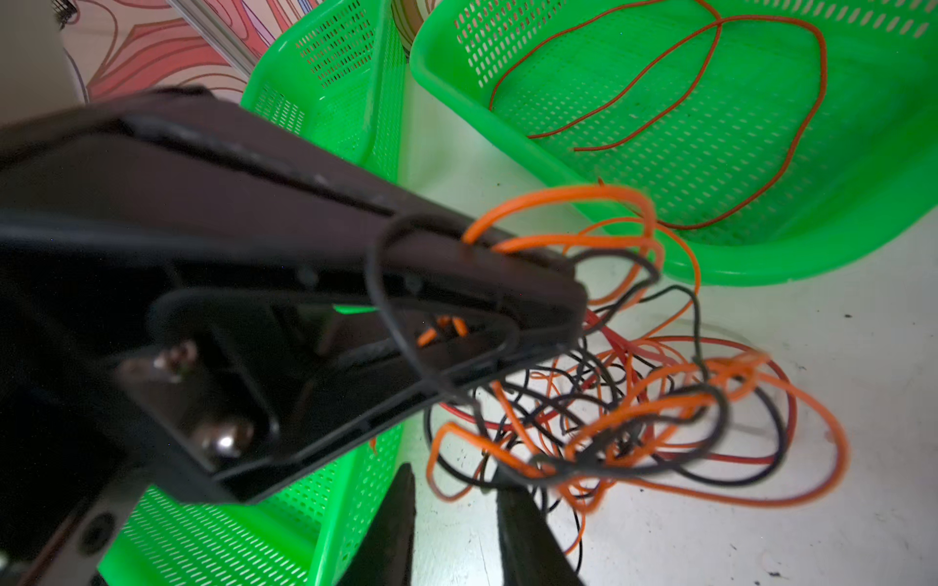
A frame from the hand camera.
(1) Could you tell me the side and height adjustment to line the gripper up with the green perforated plastic tray at (288, 540)? Roughly is fine. Reply in plain English.
Solution: Approximately 6 inches to the left and 9 inches down.
(2) Is the gripper going to be short of the green perforated plastic tray at (288, 540) even after moving 2.9 inches in the direction it points?
Solution: yes
